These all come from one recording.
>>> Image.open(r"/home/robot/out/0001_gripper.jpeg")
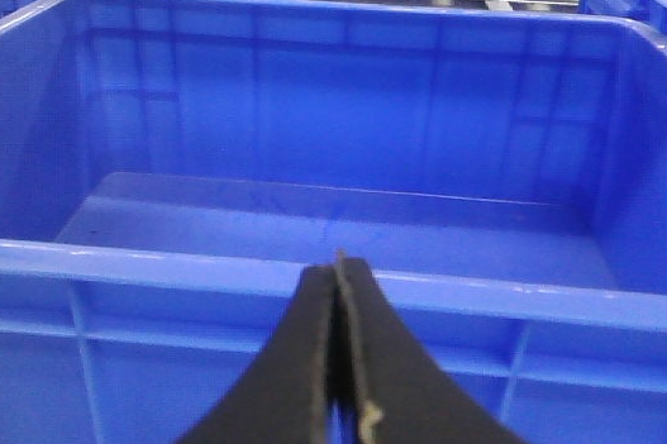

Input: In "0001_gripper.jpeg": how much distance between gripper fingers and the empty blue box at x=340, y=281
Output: 0.016 m
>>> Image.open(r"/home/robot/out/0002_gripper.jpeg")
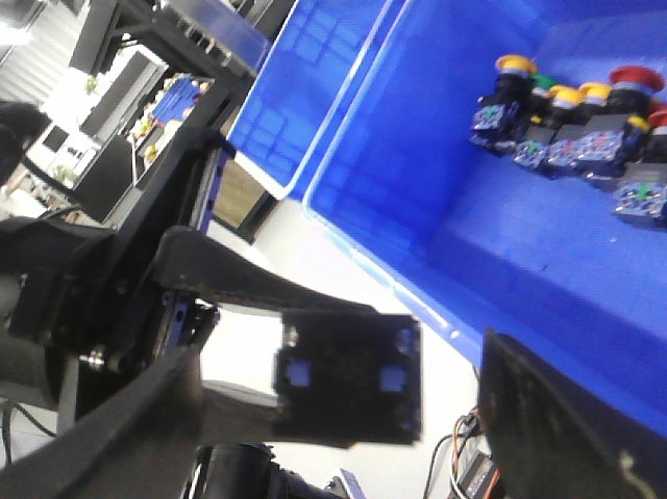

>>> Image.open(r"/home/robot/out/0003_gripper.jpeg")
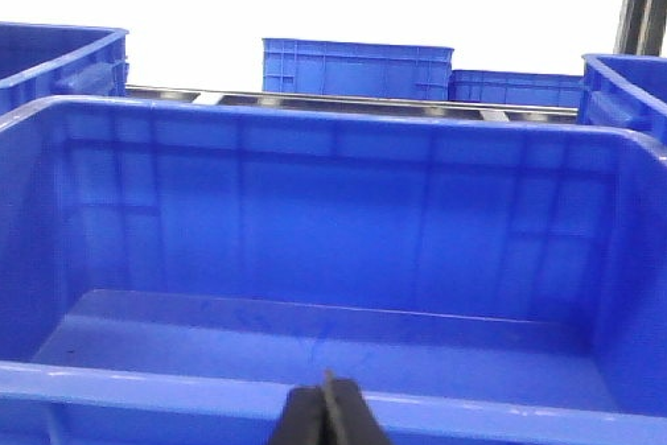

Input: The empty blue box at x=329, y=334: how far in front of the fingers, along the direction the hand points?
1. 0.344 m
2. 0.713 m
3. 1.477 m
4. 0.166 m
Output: 1
